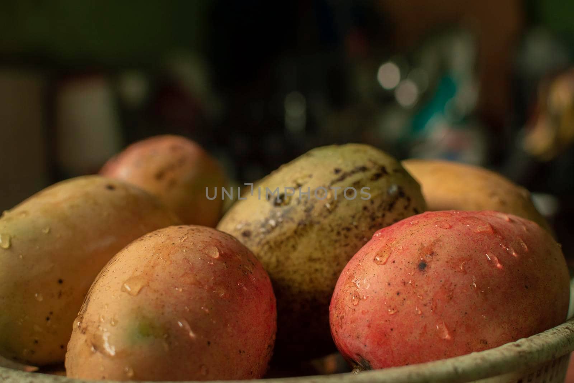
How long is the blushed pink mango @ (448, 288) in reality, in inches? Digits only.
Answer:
4.1
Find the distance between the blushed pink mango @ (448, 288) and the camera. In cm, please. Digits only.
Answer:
30.8
